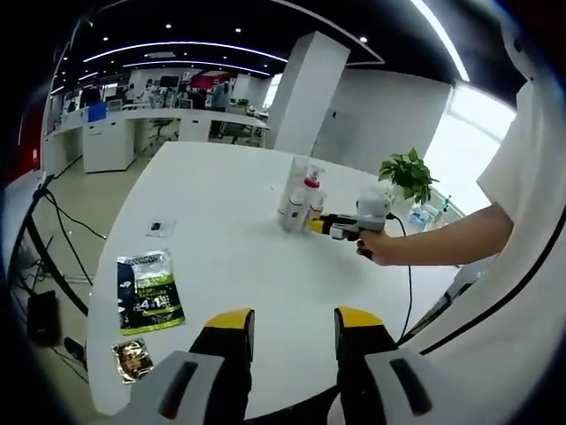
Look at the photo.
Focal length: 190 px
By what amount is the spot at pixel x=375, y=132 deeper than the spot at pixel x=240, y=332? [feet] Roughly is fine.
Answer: 8
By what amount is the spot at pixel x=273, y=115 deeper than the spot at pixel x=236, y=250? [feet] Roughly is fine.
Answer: 8
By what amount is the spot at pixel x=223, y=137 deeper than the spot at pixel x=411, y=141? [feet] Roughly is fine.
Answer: 4
